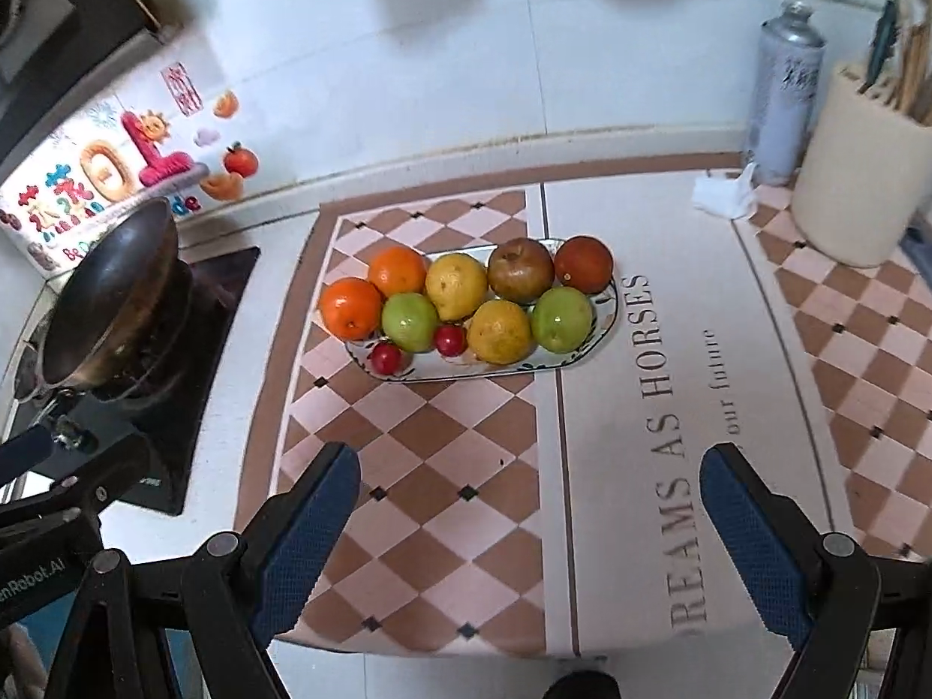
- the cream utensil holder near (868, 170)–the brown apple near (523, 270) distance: 371 mm
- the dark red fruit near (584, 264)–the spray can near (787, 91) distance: 329 mm
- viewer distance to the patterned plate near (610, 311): 431 mm
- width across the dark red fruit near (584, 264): 56 mm
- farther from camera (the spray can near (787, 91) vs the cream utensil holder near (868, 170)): the spray can
